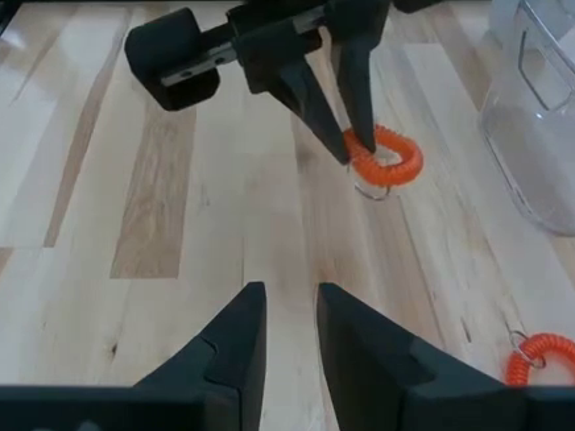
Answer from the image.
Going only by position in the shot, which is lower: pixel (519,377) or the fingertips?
In the shot, pixel (519,377) appears lower than the fingertips.
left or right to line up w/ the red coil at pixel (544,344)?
Looks like right.
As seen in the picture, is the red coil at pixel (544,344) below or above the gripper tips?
The red coil at pixel (544,344) appears below the gripper tips in the picture.
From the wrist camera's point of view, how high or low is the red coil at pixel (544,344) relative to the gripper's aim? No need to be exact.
The red coil at pixel (544,344) is 4 inches down.
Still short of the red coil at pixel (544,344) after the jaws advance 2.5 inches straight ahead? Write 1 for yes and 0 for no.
1
